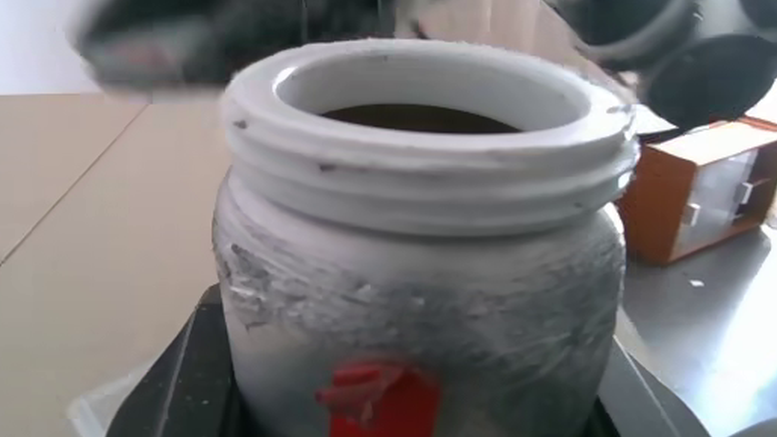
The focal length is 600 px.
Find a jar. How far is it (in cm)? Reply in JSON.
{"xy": [448, 253], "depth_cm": 5.3}
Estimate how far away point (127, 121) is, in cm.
61.7
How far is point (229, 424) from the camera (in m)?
0.06
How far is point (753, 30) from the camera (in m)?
0.28
